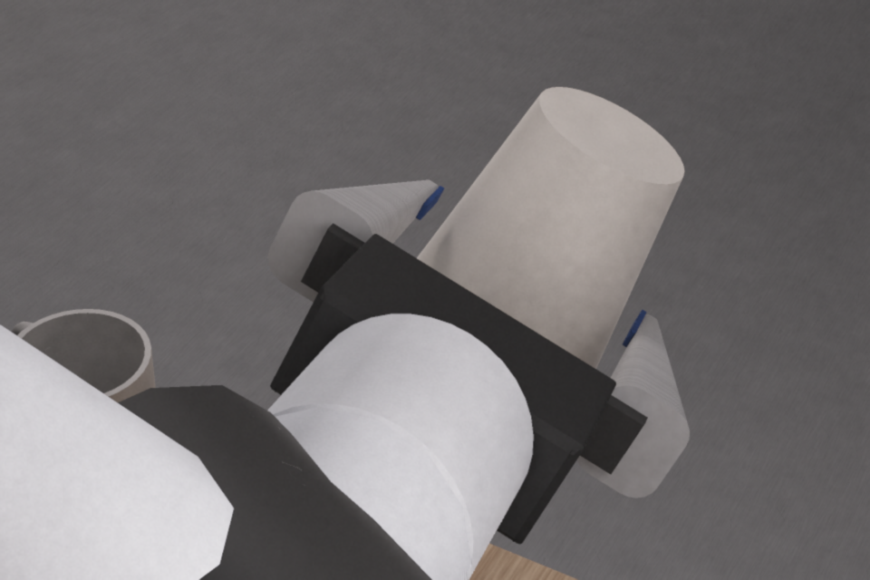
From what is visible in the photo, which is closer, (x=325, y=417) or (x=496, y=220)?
(x=325, y=417)

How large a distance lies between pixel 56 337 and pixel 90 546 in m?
0.50

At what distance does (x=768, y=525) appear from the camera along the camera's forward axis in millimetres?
2073

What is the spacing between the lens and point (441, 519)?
0.44 m

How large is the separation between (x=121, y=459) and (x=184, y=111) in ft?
7.99

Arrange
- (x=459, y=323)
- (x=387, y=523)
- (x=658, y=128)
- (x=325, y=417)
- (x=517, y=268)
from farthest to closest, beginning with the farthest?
(x=658, y=128) > (x=517, y=268) > (x=459, y=323) > (x=325, y=417) > (x=387, y=523)

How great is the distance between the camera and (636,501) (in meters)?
2.10

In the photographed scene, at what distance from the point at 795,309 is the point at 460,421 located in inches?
78.21

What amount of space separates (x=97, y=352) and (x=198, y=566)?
1.644 ft

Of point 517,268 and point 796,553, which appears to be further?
point 796,553

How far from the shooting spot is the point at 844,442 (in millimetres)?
2189

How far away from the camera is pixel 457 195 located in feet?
8.51

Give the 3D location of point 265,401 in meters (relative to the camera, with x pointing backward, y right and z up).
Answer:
(-2.226, -0.220, -0.146)

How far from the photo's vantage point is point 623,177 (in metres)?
0.62

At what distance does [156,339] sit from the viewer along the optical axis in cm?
231.9

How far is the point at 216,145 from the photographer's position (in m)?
2.69

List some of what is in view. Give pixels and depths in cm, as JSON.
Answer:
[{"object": "cup", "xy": [562, 218], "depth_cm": 63.1}]

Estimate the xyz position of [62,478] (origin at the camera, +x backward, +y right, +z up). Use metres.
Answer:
(-0.358, -0.078, -0.039)
